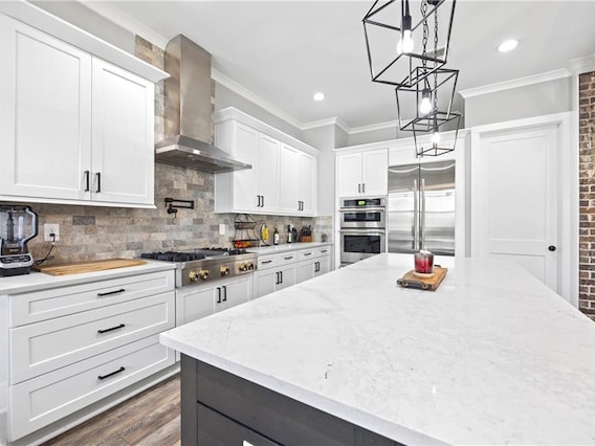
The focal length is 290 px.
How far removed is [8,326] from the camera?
146 cm

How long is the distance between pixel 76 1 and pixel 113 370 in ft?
8.63

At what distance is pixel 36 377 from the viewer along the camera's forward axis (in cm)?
154

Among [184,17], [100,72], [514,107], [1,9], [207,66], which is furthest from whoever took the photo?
[514,107]

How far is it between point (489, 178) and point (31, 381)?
4502 millimetres

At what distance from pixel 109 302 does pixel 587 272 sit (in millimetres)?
4388

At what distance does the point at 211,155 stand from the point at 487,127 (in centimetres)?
328

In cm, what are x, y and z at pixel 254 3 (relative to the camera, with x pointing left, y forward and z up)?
(34, 227, 171)

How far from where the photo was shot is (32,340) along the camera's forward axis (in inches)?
60.1

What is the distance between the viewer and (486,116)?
3.58 metres

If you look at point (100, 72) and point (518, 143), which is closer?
point (100, 72)

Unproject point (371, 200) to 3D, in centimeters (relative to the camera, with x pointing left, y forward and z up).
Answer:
(-110, 434, 34)

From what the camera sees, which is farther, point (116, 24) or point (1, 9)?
point (116, 24)

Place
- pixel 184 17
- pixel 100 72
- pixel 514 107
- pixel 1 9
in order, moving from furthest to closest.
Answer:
1. pixel 514 107
2. pixel 184 17
3. pixel 100 72
4. pixel 1 9

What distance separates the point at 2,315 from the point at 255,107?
10.8ft

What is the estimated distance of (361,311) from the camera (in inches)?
38.9

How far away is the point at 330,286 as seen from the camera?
135 cm

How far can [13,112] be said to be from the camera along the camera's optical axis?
1659mm

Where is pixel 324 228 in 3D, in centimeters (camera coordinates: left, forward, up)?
(-44, 474, -10)

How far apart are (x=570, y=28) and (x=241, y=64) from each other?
306 cm

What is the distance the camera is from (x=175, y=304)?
223 centimetres

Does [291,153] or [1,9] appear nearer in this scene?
[1,9]

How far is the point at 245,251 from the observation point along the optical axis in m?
3.16
